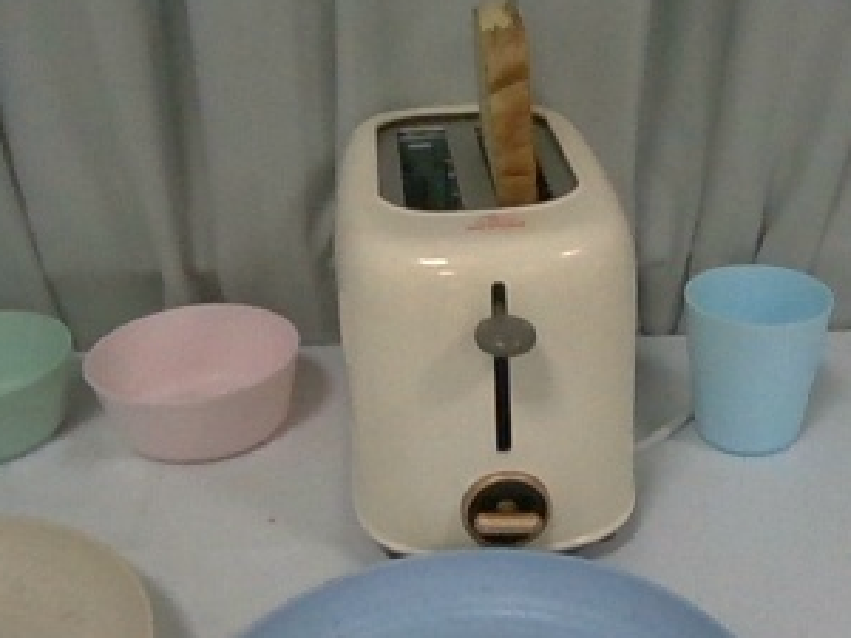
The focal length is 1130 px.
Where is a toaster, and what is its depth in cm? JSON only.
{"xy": [489, 316], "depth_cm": 45.6}
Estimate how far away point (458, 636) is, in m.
0.48
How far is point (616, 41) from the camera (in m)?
0.60
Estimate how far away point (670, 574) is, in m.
0.53
